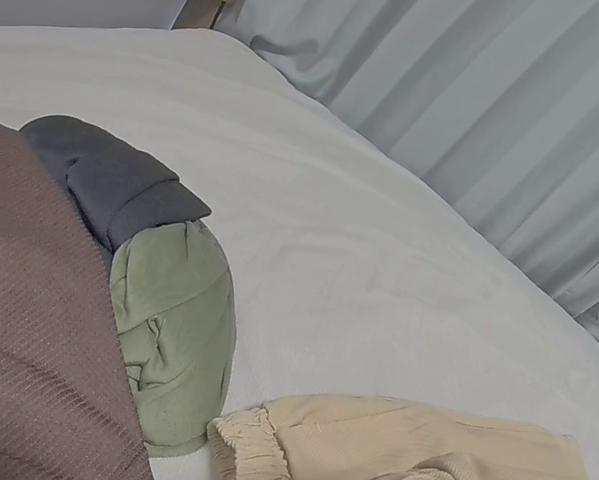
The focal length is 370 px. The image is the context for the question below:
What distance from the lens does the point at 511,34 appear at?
2.875 ft

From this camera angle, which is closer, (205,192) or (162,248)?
(162,248)

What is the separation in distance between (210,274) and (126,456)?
0.405 feet

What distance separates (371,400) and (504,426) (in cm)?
19.1

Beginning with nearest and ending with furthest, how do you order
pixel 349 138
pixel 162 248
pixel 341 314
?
pixel 162 248, pixel 341 314, pixel 349 138

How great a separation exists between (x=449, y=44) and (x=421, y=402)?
101.2 centimetres

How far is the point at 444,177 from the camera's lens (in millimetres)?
1097

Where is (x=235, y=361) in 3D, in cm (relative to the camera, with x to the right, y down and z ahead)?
(-4.6, 7.7, 24.7)

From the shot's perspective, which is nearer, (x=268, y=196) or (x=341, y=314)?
(x=341, y=314)

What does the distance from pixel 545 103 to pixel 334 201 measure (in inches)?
31.18

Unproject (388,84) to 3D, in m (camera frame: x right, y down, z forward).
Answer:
(0.226, -0.452, 1.059)

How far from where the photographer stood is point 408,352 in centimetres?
34.5

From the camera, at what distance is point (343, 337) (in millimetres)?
316

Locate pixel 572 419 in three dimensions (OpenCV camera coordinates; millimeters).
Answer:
(414, 263, 420)

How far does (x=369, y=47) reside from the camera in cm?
102.6

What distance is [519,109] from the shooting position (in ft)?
3.12

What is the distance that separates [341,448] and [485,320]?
1.426 ft

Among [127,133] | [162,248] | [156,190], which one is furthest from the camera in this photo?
[127,133]

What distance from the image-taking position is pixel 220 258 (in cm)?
27.6

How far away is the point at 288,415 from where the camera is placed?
0.664 ft

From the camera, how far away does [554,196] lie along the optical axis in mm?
983

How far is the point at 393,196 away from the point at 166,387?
658mm

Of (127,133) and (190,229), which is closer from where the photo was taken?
(190,229)
